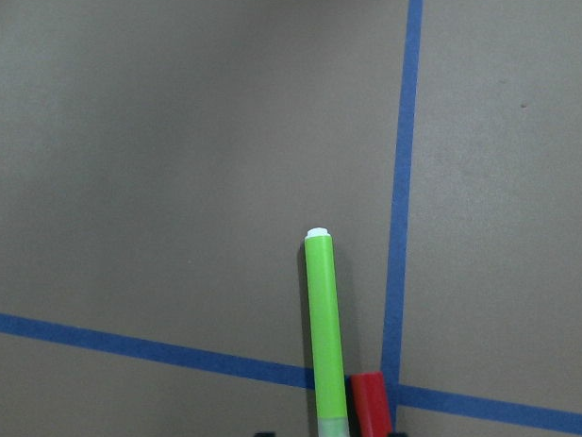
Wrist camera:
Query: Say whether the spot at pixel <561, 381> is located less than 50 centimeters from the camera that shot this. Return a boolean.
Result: true
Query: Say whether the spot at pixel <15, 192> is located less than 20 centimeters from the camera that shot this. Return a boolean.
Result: false
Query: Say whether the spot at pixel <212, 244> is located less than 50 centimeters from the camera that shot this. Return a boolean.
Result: true
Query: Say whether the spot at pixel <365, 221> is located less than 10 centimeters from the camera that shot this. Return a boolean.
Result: false
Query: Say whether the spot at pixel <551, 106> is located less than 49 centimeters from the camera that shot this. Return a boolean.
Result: true
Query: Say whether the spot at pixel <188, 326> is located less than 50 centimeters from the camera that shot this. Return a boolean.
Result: true
